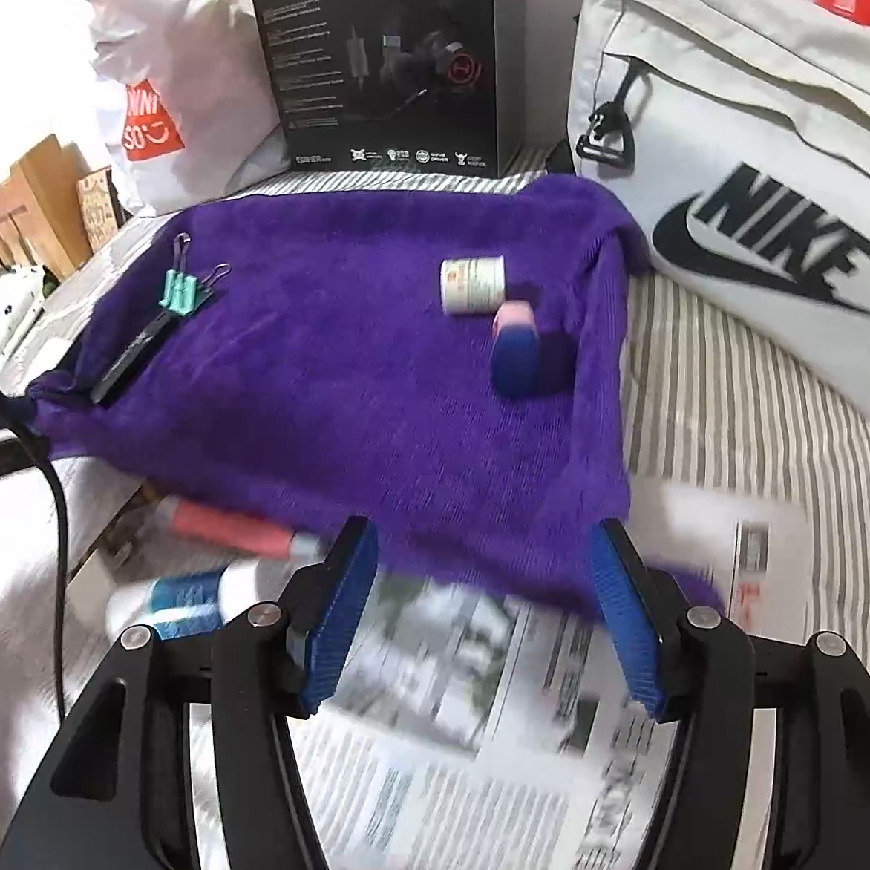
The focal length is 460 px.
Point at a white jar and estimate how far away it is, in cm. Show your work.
Pixel: (473, 284)
Opposite edges: (440, 288), (505, 284)
Apparent size = √((505 - 440)² + (288 - 284)²) = 65 px
Real size ≈ 3.2 cm
Distance = focal length × real size / apparent size = 460 × 3.2 / 65 = 22.6 cm
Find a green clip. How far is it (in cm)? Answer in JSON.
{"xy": [182, 292], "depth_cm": 25.6}
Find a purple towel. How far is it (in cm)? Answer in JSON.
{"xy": [342, 381], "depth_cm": 21.9}
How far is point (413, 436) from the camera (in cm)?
19.9
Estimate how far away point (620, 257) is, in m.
0.221
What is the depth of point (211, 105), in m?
0.281
